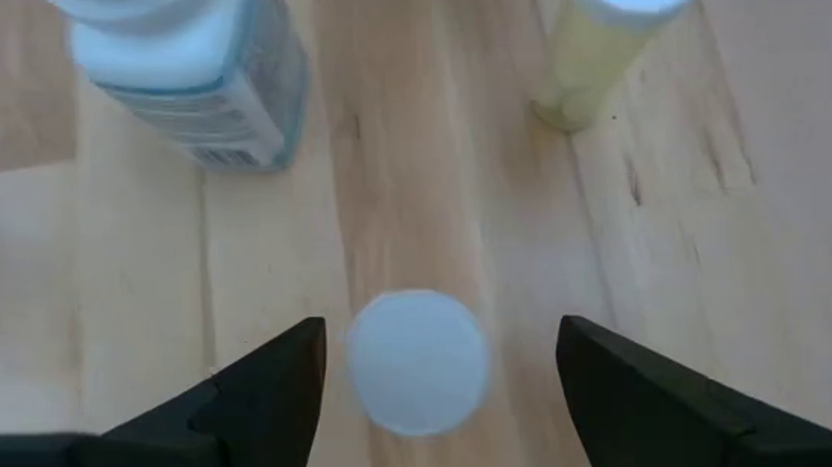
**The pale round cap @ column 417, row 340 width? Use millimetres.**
About 26 millimeters.

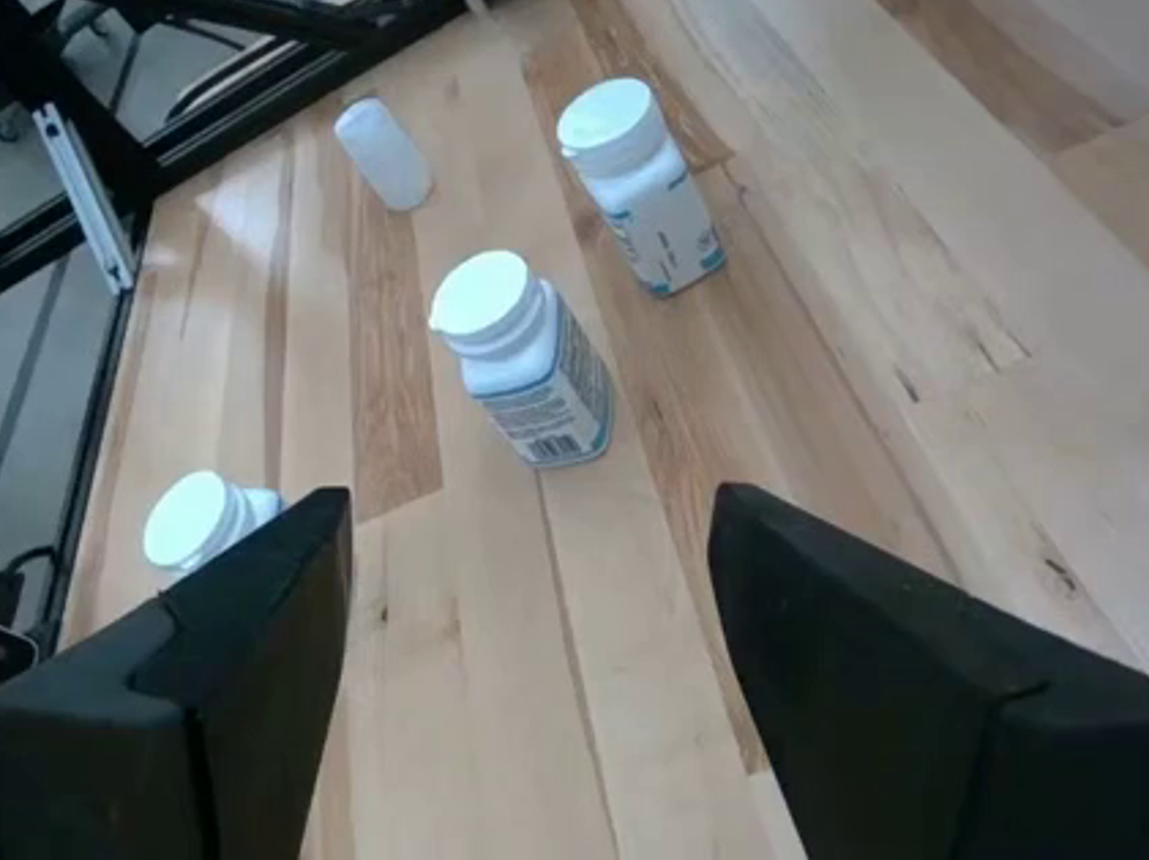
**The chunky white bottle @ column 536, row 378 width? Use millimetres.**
About 48 millimeters.

